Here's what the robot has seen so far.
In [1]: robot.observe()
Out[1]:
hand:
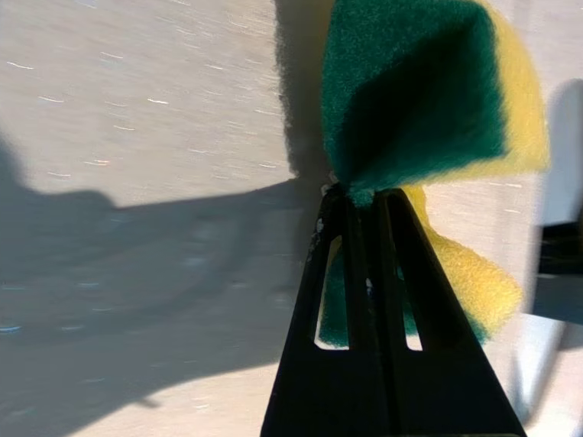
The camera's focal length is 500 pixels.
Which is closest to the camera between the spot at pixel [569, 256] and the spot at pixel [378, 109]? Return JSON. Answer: {"estimate": "spot at pixel [378, 109]"}
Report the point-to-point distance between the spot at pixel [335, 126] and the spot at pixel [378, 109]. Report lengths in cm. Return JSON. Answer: {"estimate_cm": 1.2}
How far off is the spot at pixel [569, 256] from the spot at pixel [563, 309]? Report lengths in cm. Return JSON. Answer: {"estimate_cm": 2.1}
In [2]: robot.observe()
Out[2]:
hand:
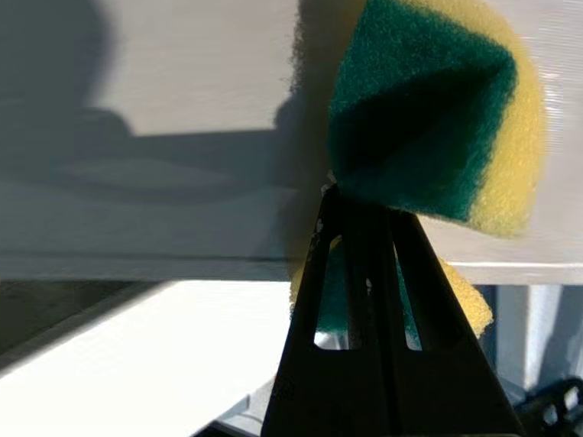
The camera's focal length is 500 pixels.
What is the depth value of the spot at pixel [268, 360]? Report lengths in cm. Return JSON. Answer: {"estimate_cm": 30.1}
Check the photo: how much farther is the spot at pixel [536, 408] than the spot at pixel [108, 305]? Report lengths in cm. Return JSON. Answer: {"estimate_cm": 29.4}
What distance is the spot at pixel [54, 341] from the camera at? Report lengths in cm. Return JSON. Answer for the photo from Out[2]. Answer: {"estimate_cm": 22.9}
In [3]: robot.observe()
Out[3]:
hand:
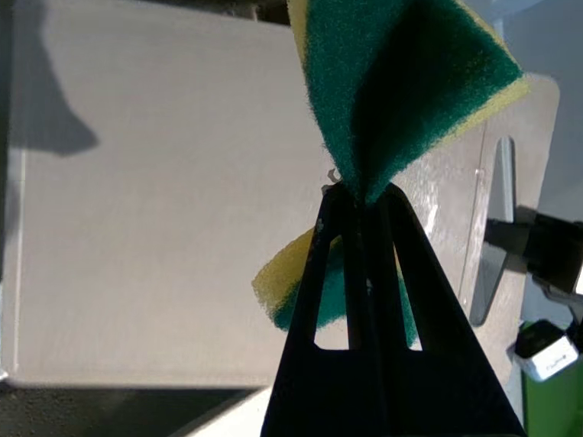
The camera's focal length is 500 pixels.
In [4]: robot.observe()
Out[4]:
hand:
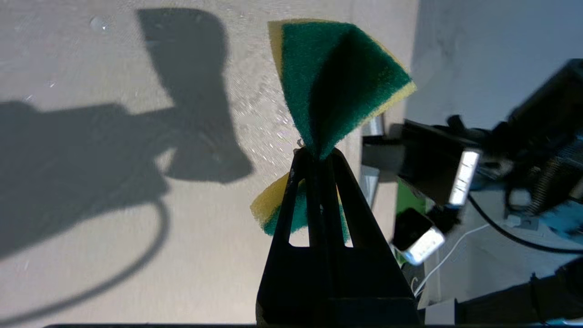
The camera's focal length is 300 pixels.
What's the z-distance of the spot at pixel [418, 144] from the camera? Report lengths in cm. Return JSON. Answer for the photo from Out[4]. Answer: {"estimate_cm": 25.6}
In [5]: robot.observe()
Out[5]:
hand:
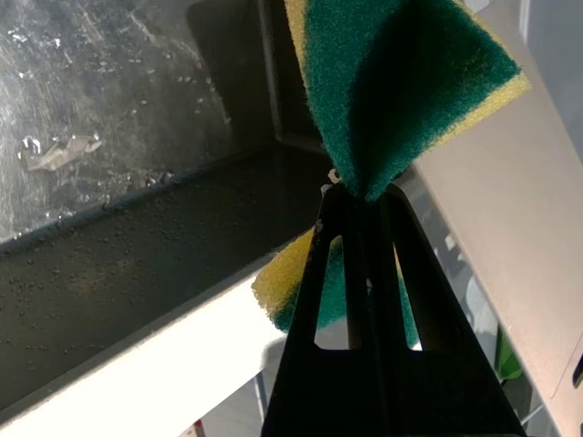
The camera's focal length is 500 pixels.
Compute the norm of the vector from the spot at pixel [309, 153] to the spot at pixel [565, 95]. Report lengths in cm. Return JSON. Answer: {"estimate_cm": 32.7}
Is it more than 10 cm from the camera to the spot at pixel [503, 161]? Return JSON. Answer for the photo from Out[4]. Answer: {"estimate": true}
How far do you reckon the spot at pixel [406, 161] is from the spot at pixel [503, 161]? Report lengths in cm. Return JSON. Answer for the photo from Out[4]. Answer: {"estimate_cm": 9.1}
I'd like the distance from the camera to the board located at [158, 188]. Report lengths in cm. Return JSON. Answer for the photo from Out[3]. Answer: {"estimate_cm": 32.9}
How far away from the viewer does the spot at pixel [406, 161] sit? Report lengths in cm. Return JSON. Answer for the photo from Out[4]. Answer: {"estimate_cm": 25.8}
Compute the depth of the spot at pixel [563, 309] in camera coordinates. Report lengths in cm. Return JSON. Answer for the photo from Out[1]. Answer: {"estimate_cm": 18.2}
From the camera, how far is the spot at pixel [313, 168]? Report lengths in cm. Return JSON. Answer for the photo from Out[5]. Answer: {"estimate_cm": 60.4}
